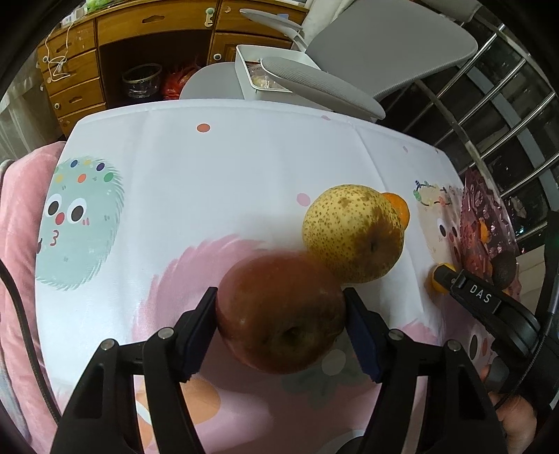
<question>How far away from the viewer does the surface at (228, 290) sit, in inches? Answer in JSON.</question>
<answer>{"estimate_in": 3.5}</answer>
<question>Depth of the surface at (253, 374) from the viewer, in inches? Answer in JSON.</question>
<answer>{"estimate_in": 4.5}</answer>
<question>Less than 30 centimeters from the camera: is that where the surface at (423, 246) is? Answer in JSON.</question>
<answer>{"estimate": true}</answer>
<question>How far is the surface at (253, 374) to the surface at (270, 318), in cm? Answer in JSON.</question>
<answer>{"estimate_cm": 6.8}</answer>
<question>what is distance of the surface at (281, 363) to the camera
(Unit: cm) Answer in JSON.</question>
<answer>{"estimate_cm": 8.3}</answer>
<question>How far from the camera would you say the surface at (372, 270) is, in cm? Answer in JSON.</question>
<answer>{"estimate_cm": 12.1}</answer>
